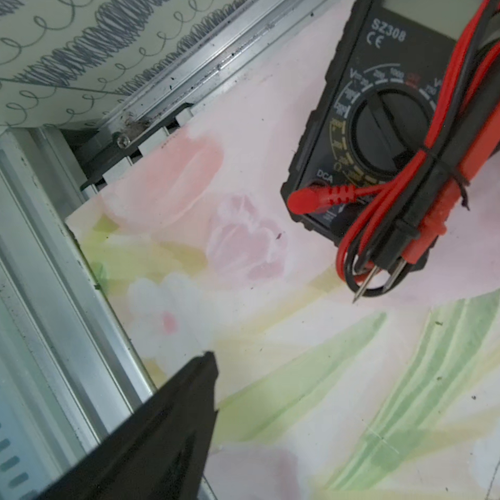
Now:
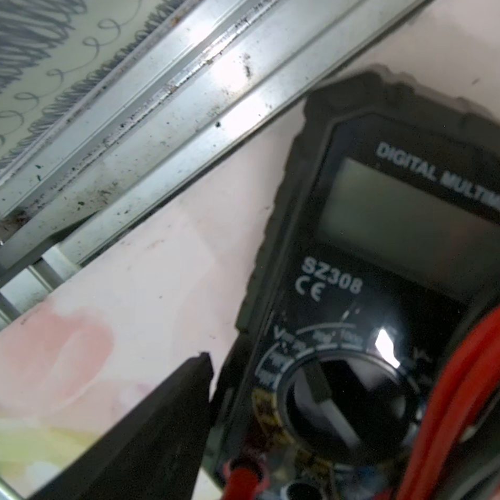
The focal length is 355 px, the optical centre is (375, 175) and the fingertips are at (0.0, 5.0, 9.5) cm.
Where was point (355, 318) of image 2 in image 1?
[400, 59]
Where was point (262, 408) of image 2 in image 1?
[335, 135]
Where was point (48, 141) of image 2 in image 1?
[183, 60]
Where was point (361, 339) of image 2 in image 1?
[403, 74]
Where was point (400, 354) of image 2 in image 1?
[426, 84]
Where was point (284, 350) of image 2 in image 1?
[354, 86]
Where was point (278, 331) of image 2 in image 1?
[352, 72]
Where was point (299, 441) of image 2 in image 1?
[356, 162]
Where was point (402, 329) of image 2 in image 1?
[427, 66]
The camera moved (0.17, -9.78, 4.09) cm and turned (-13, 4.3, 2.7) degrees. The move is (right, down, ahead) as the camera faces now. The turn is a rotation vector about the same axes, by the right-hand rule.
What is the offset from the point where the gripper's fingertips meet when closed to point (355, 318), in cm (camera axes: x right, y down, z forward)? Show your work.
In image 1: (400, 59)
Lens distortion: small
Corrected for the turn = (400, 59) rotated by (13, -4.3, -2.7) degrees = (366, -39)
Shift in y = -39 - 318 = -357 px
Pixels from centre = -39 - 175 = -214 px
Depth = (focal length * move down - pixels from centre * move ahead) / shift = (355 * (-9.78) - (-214) * 4.09) / (-357) = (-3471.9 - (-875.26)) / (-357) = -2596.64 / (-357) = 7.3 cm
Right of the camera = (x - centre x) * depth / focal length = (355 - 375) * 7.3 / 355 = -0.4 cm
Down from the camera = (y - centre y) * depth / focal length = (318 - 175) * 7.3 / 355 = 2.9 cm
Offset = (right, down, depth) - fingertips = (-0.4, 2.9, 7.3) - (0.0, 5.0, 9.5) = (-0.4, -2.1, -2.2) cm
Between the fingers? no
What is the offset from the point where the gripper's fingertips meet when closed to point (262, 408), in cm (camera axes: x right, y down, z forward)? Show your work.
In image 1: (335, 135)
Lens distortion: small
Corrected for the turn = (335, 135) rotated by (13, -4.3, -2.7) degrees = (301, 52)
Shift in y = 52 - 408 = -356 px
Pixels from centre = 52 - 175 = -123 px
Depth = (focal length * move down - pixels from centre * move ahead) / shift = (355 * (-9.78) - (-123) * 4.09) / (-356) = (-3471.9 - (-503.07)) / (-356) = -2968.83 / (-356) = 8.3 cm
Right of the camera ~ -2.6 cm
Down from the camera ~ 5.1 cm
Offset = (right, down, depth) - fingertips = (-2.6, 5.1, 8.3) - (0.0, 5.0, 9.5) = (-2.6, 0.1, -1.2) cm
Between the fingers? maybe
